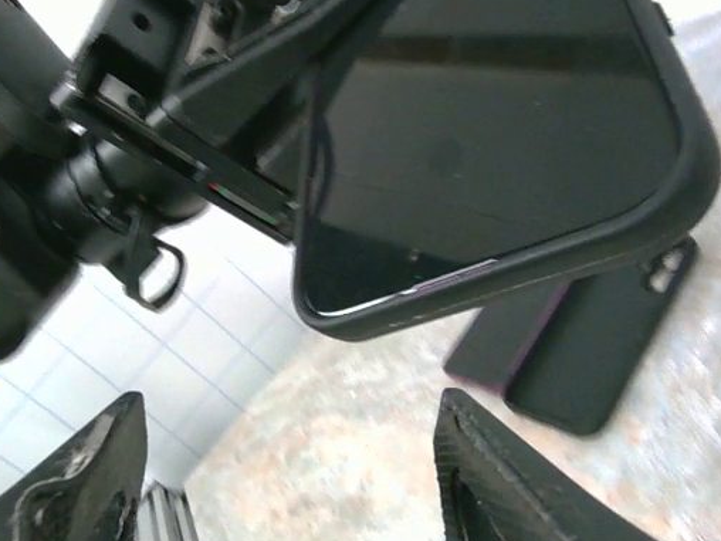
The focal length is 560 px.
Which side edge, left or right, could the phone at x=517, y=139 reach only after the longer sideways trip? Return JSON.
Answer:
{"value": "left"}
If the wrist turned the camera away from the phone, would it be turning left or right? Return JSON.
Answer:
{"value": "left"}
Which side should I shove the matte black rubbery case at x=646, y=230 from, right or left, so it slides out of the frame across the closer side edge? Return JSON.
Answer:
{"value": "left"}
